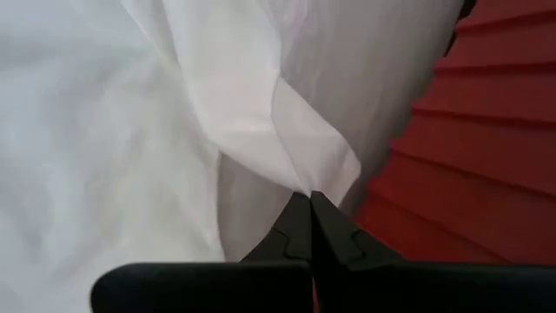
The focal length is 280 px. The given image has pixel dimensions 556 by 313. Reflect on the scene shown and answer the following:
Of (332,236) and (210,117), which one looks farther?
(210,117)

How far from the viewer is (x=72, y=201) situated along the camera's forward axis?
0.462 feet

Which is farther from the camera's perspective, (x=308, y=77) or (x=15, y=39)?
(x=308, y=77)

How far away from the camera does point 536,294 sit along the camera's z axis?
0.114ft

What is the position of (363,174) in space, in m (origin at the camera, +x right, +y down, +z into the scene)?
(0.066, 0.013, 0.218)

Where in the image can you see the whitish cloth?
(334, 176)

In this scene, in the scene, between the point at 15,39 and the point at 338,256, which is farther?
the point at 15,39

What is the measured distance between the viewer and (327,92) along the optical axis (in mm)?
188

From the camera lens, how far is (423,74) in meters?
0.222

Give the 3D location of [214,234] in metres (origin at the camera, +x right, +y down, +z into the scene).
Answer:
(-0.040, 0.048, 0.175)

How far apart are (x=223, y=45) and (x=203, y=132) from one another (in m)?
0.048

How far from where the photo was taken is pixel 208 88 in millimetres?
152

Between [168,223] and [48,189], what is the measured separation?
6.0cm

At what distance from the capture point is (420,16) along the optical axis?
0.207 m

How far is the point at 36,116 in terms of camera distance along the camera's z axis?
0.420 feet

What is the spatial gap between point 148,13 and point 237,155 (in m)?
0.083

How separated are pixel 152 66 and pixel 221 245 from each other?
0.112 m

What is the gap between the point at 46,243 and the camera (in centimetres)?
14.0
